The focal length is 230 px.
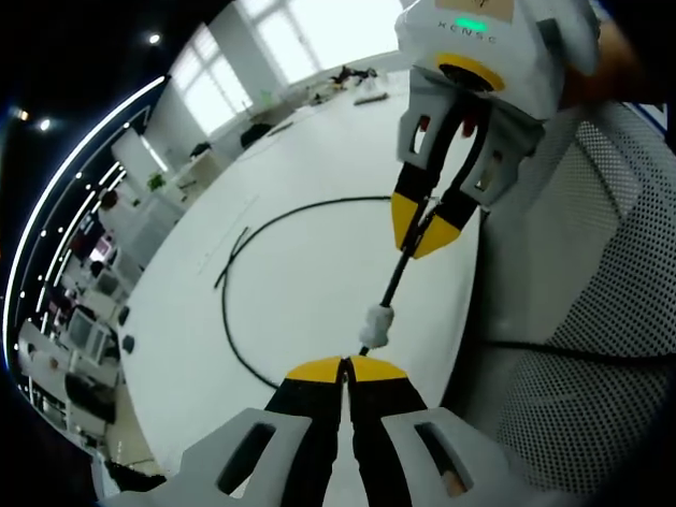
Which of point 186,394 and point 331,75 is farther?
point 331,75

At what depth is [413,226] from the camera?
0.502 feet

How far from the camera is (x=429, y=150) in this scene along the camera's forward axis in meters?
0.122

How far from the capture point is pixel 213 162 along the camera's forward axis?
280.9 centimetres

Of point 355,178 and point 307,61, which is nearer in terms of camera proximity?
point 355,178

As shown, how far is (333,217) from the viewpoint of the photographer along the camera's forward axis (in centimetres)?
41.4

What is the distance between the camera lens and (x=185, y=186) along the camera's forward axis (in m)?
4.072

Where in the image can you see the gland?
[378,320]

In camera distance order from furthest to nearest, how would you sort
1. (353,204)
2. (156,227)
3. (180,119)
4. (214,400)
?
(180,119)
(156,227)
(353,204)
(214,400)

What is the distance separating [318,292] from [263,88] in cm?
295.3

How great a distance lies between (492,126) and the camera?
0.086 metres

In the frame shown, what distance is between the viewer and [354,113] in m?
0.819

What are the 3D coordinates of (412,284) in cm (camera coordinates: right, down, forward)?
(9.2, 3.8, 26.9)

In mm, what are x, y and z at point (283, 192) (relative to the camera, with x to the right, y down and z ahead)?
(-143, -158, 565)

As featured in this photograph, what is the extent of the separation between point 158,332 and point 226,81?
3357mm

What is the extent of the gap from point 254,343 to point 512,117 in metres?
0.378

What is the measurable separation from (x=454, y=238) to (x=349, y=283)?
191mm

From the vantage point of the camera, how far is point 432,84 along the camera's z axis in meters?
0.095
